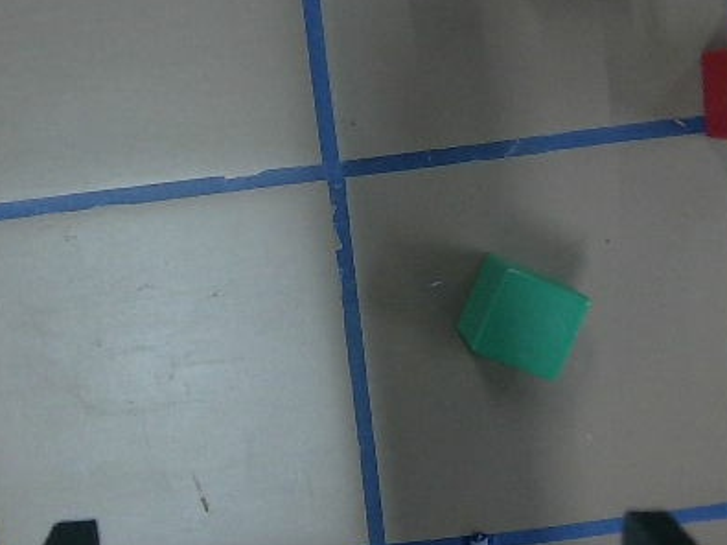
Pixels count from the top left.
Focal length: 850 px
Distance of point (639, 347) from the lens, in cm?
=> 53.0 cm
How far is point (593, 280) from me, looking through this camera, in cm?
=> 51.9 cm
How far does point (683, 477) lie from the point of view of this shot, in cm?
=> 54.9 cm
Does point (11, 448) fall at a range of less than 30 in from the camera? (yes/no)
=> yes
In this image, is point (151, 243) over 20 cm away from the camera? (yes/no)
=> yes
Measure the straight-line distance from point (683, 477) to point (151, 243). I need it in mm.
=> 353 mm
